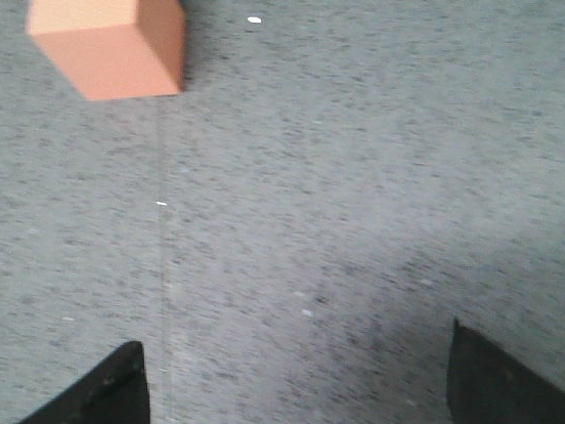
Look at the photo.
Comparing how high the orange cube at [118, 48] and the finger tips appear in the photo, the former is higher.
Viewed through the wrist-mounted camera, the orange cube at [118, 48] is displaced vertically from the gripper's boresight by 68 mm up.
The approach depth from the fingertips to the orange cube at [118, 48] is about 193 mm.
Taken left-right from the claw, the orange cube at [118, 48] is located 96 mm to the left.
